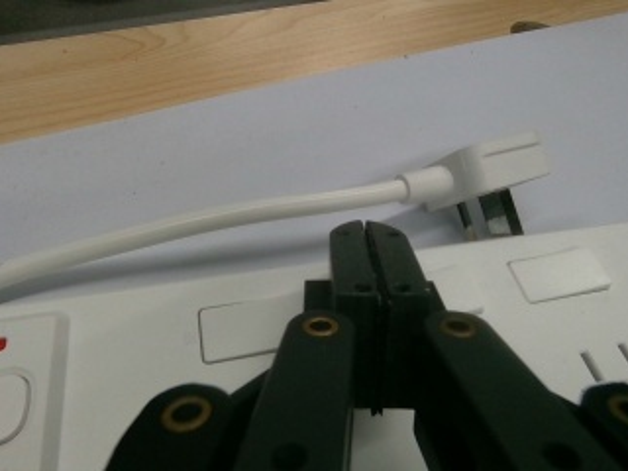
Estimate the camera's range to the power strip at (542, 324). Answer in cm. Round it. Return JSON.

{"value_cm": 11}

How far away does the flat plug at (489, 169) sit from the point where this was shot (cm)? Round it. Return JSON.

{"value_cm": 13}

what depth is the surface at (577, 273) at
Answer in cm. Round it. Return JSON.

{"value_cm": 12}

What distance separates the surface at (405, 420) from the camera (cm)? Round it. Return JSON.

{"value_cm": 8}

